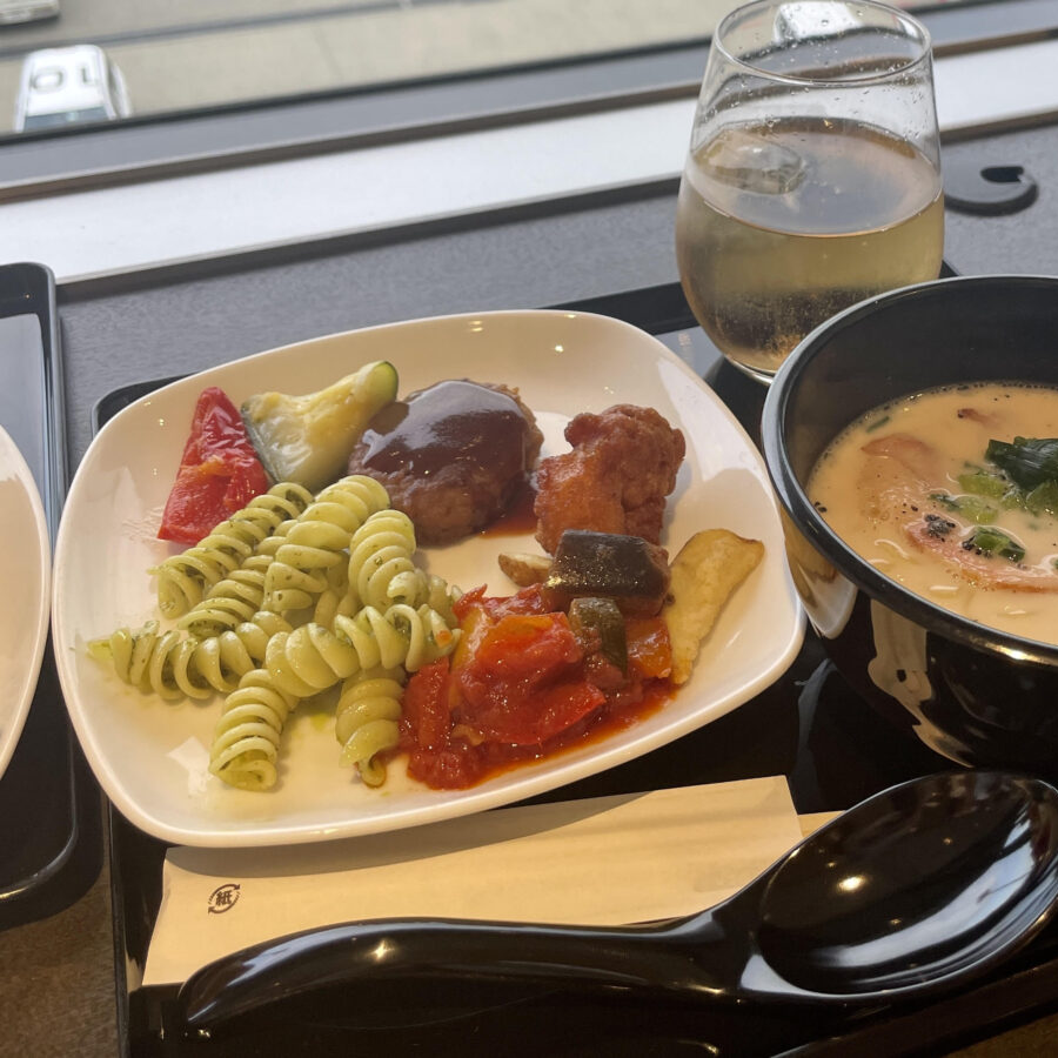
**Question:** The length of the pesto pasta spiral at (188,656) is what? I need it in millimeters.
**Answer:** 45 mm.

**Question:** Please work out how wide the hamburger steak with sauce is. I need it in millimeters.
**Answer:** 50 mm.

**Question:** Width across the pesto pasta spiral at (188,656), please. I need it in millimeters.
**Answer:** 15 mm.

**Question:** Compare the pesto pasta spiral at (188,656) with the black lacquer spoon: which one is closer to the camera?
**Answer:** The black lacquer spoon.

